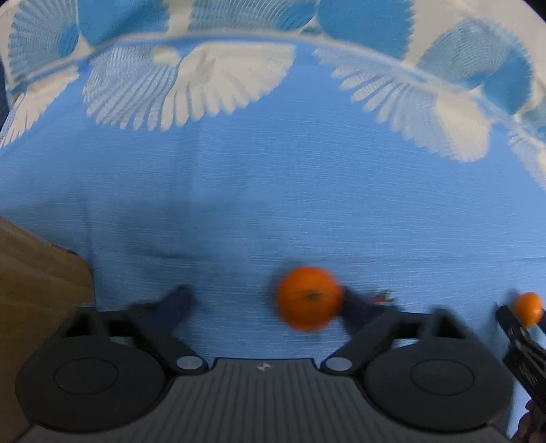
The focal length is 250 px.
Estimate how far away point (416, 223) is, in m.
0.175
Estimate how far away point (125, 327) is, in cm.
7.6
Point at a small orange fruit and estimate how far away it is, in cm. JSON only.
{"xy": [310, 295], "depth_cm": 13.4}
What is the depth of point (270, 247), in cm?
16.2
